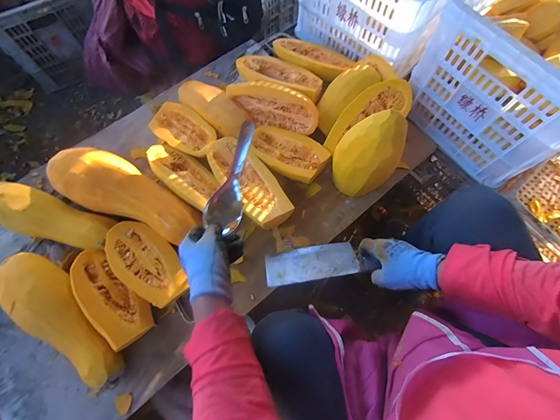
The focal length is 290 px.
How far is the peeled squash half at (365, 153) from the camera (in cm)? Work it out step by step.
Edges: (403, 116), (337, 189)
Actual span across the line of sight ≈ 19.9 cm
Span in the image = sqrt((403 - 337)^2 + (189 - 116)^2) = 98 px
Depth = focal length * actual span / span in the image = 290 * 19.9 / 98 = 58.9 cm
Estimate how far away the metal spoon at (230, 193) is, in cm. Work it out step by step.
Edges: (253, 122), (205, 227)
Actual span across the line of sight ≈ 20.3 cm
Span in the image = sqrt((253 - 205)^2 + (227 - 122)^2) = 115 px
Depth = focal length * actual span / span in the image = 290 * 20.3 / 115 = 51.2 cm
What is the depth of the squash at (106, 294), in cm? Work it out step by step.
Edges: (73, 260), (140, 337)
Actual span across the line of sight ≈ 20.0 cm
Span in the image = sqrt((140 - 73)^2 + (337 - 260)^2) = 102 px
Depth = focal length * actual span / span in the image = 290 * 20.0 / 102 = 56.9 cm
